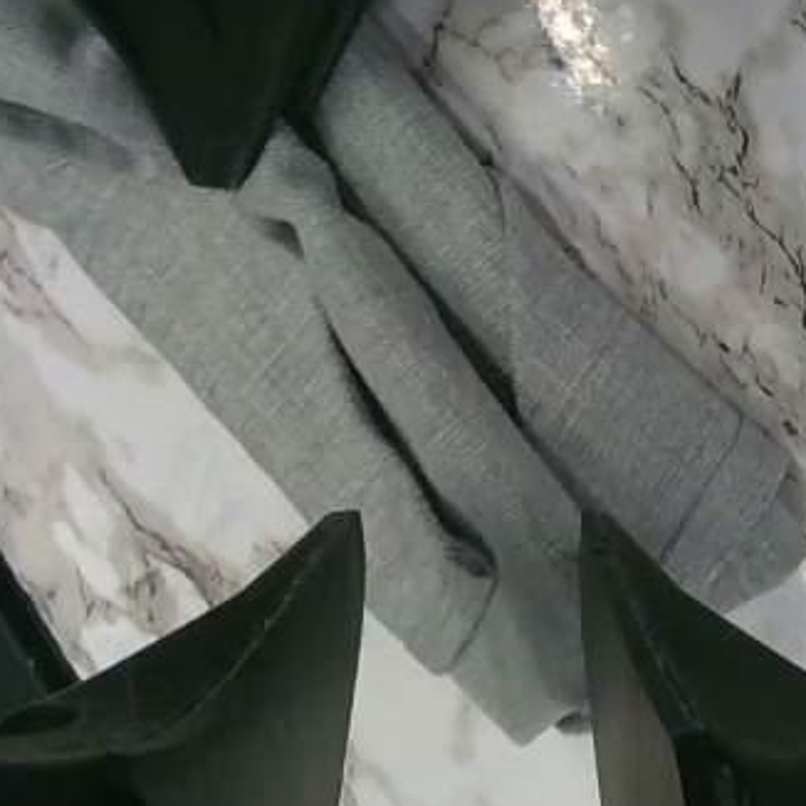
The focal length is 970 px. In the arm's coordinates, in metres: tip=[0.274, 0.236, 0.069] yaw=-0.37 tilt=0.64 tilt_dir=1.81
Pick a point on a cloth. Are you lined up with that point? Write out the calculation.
Cloth: at (379, 317)
Spot straight below the gripper: (538, 465)
Gap right in the image ≈ -0.030 m
Gap up in the image ≈ 0.025 m
Image right, in the arm's axes = (cos(yaw), sin(yaw)) = (cos(-0.37), sin(-0.37)) = (0.932, -0.362)
Image up, in the arm's axes = (-sin(yaw), cos(yaw)) = (0.362, 0.932)
Move = gap right * image right + gap up * image up = -0.030 * (0.932, -0.362) + 0.025 * (0.362, 0.932) = (-0.019, 0.034) m
Target = tip + move = (0.274, 0.236) + (-0.019, 0.034) = (0.255, 0.270) m
Distance to move = sqrt((-0.019)^2 + 0.034^2) = 0.039 m
Lined up (within 0.02 m)? 0.039 >= 0.02, so no
